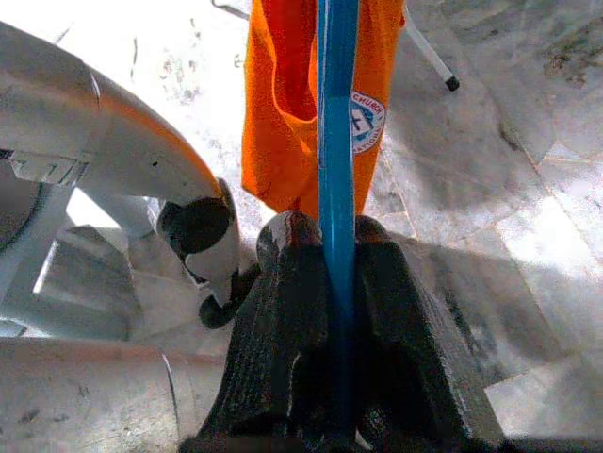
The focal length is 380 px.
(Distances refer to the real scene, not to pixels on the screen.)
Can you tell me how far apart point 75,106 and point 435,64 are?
0.880m

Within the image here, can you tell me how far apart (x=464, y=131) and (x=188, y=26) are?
0.886 m

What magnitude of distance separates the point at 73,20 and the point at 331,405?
1598 millimetres

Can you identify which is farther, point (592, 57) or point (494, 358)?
point (592, 57)

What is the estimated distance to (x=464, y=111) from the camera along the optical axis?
911 mm

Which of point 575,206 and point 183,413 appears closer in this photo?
point 183,413

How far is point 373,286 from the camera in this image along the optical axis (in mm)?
66

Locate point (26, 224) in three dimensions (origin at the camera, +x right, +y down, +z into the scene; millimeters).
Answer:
(-420, 1, 587)

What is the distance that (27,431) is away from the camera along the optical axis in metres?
0.136

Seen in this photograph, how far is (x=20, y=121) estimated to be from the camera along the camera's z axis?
0.243m

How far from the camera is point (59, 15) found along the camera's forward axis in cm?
129.9

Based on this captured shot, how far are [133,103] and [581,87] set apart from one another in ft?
3.380

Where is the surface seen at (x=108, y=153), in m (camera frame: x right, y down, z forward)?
(-0.153, -0.056, 0.305)

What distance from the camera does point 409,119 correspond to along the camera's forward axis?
918mm

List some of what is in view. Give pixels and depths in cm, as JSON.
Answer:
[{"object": "blue bar", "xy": [337, 188], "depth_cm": 7.5}]

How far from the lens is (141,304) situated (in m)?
0.808

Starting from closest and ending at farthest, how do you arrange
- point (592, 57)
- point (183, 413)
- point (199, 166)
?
point (183, 413), point (199, 166), point (592, 57)

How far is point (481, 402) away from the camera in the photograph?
0.189 feet
